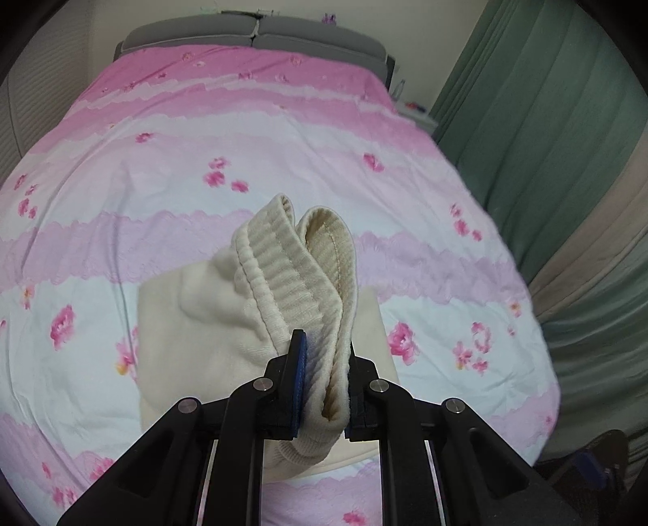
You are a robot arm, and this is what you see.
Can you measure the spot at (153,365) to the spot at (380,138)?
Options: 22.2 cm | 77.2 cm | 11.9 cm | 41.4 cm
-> 77.2 cm
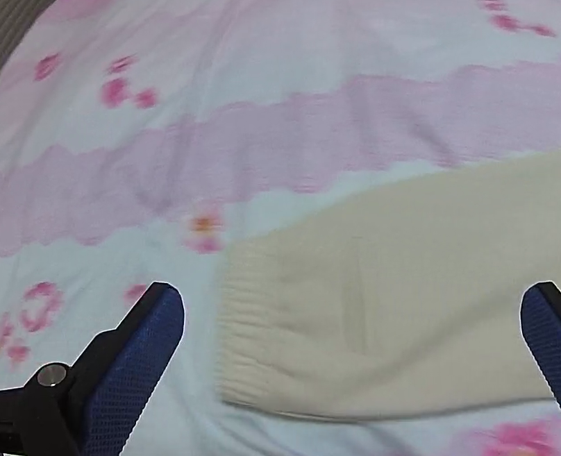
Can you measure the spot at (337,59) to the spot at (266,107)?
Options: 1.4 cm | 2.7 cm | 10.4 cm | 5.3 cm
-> 10.4 cm
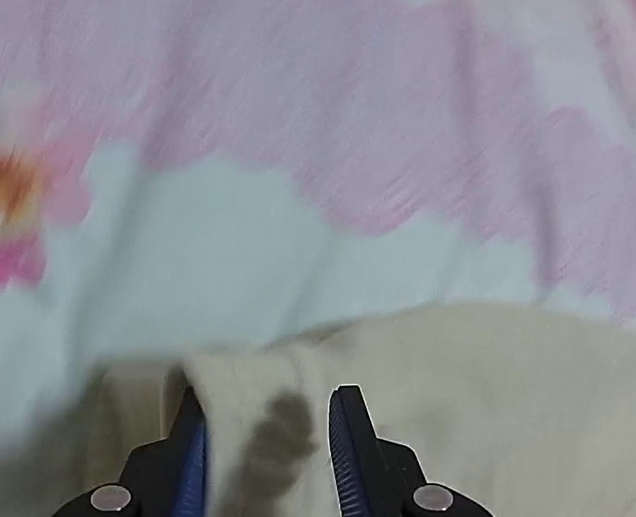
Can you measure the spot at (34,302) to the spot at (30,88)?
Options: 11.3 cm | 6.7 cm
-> 6.7 cm
